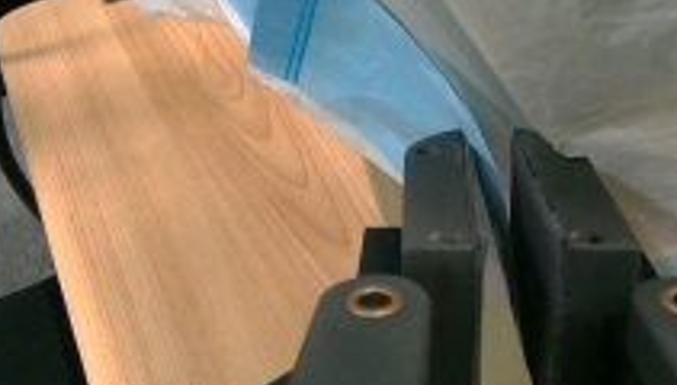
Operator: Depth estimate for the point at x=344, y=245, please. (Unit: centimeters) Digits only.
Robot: 26.9
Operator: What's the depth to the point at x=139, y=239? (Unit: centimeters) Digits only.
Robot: 29.4
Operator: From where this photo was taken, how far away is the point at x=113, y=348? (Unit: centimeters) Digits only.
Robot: 25.7
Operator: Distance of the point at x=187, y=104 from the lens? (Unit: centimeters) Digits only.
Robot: 35.6
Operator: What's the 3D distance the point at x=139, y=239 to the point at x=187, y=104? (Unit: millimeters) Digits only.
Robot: 88
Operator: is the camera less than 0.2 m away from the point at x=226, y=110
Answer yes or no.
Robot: No.
